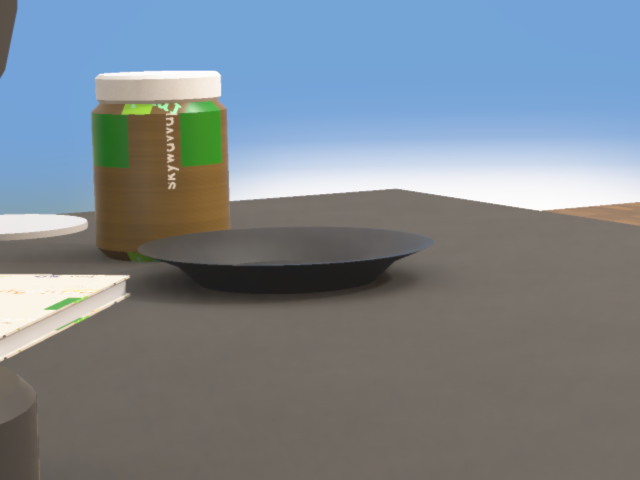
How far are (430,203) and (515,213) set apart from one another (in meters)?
0.085

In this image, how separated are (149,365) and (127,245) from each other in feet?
0.909

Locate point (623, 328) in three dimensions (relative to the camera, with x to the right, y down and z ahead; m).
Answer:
(0.122, 0.035, 0.697)

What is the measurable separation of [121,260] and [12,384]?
48.2cm

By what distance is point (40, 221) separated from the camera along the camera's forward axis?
1.082 meters

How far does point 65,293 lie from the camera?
757 mm

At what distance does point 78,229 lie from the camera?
1.057m

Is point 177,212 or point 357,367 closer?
point 357,367

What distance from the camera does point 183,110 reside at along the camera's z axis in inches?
35.70

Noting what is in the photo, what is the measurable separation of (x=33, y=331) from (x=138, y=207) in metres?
0.224

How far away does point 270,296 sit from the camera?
2.613 feet

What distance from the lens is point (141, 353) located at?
66.7cm

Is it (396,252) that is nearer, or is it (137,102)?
(396,252)

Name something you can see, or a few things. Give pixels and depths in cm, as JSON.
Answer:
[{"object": "jar", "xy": [158, 159], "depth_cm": 90.5}]

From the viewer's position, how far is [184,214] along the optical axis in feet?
2.992

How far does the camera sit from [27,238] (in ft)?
3.371

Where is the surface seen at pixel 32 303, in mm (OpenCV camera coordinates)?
(-121, 27, 732)

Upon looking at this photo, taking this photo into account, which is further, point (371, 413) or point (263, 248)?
point (263, 248)
